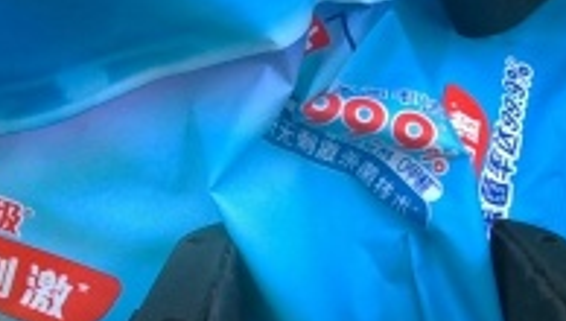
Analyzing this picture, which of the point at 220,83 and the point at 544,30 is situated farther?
the point at 544,30

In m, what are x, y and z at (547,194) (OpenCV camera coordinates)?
(0.046, 0.006, 0.108)

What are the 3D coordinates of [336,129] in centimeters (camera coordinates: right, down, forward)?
(0.8, -0.4, 9.3)

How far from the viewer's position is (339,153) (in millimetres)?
93

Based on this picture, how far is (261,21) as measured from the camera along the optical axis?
0.09 m

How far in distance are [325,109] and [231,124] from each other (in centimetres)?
1.4

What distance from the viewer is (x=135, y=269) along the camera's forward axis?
9.5cm

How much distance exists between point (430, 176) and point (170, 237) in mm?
39

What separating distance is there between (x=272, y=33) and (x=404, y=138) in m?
0.02

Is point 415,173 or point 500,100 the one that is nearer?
point 415,173

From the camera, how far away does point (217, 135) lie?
0.09 metres

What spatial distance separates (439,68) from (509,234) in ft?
0.12

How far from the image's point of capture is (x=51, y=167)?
0.320 ft

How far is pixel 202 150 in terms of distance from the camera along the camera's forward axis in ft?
0.31

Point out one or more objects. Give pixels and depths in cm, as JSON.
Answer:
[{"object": "pack", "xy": [51, 100], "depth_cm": 9.5}]

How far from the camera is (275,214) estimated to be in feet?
0.30

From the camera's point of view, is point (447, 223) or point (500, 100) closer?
point (447, 223)

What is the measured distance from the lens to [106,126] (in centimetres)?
9.7
